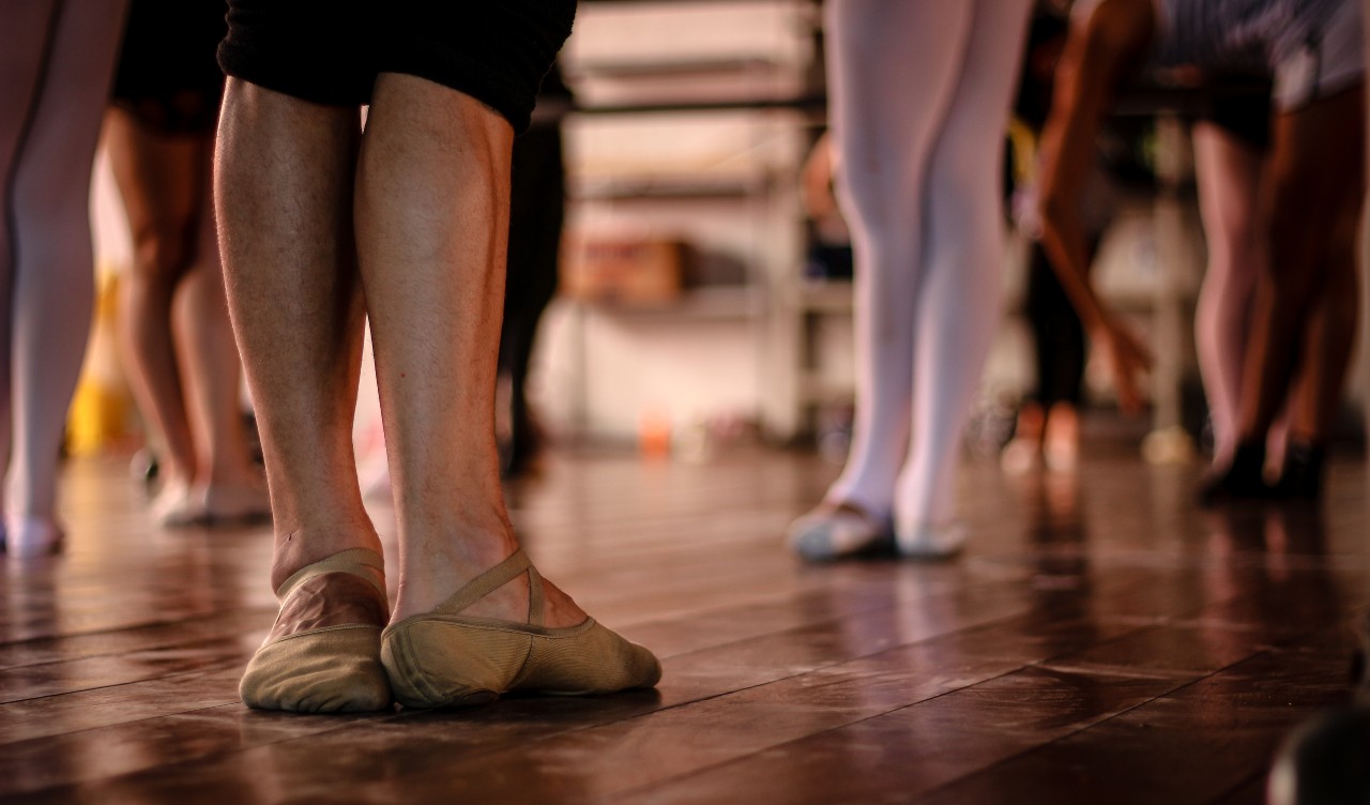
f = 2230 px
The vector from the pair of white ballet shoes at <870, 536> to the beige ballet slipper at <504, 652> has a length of 4 feet.
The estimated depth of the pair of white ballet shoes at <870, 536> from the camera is 9 feet.
